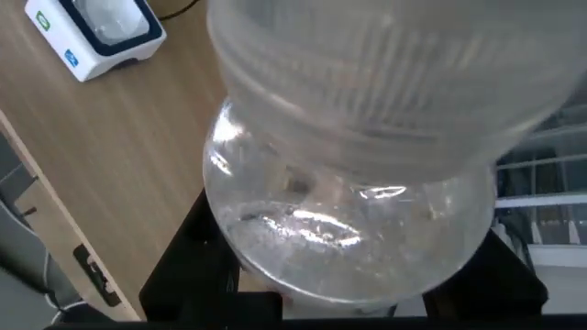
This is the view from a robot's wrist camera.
Query: Give me the range from the camera to the point at <48, 30>.
Result: 355 mm
Query: In the actual world, the point at <43, 89> is how far from the point at <48, 30>?
Result: 71 mm
Query: Could you estimate how far the point at <145, 248> is from the camera?
Result: 417 mm
